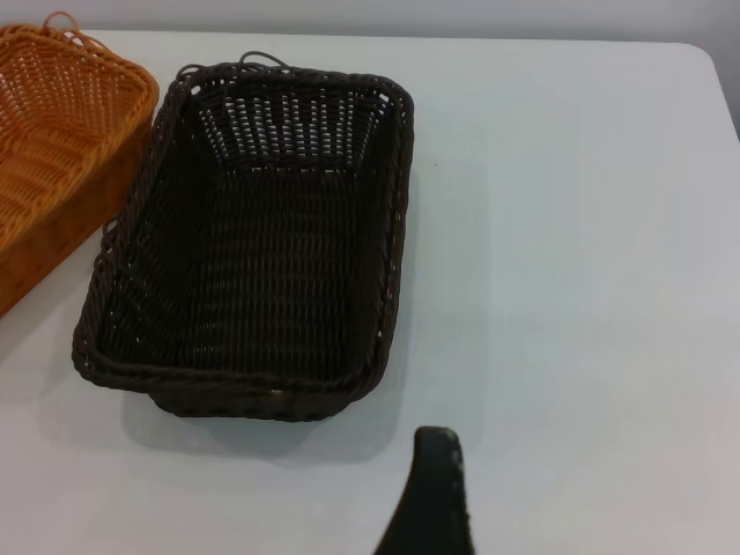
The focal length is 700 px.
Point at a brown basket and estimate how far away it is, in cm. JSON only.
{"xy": [243, 297], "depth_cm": 56.6}
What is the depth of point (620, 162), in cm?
63.8
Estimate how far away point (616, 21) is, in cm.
75.8
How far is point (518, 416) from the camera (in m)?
0.503
